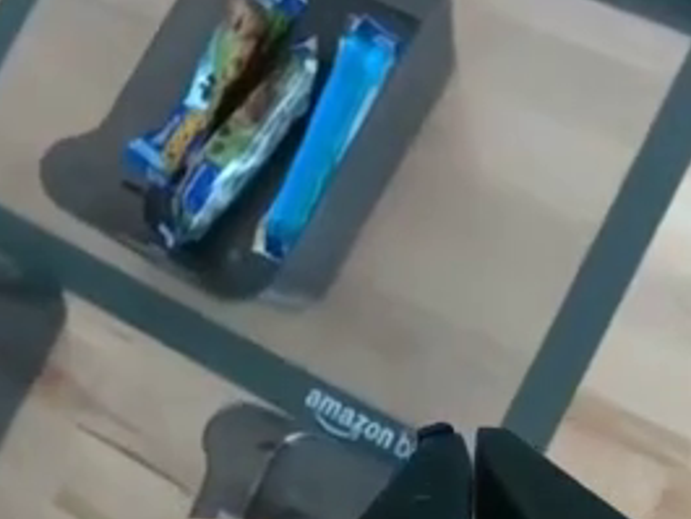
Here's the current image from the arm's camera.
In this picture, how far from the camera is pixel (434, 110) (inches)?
approximately 18 in

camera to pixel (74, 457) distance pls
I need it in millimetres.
approximately 476 mm

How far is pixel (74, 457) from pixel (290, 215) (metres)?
approximately 0.18 m

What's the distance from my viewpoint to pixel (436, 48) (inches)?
approximately 18 in

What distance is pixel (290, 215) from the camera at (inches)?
approximately 18 in

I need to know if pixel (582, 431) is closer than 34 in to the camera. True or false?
true

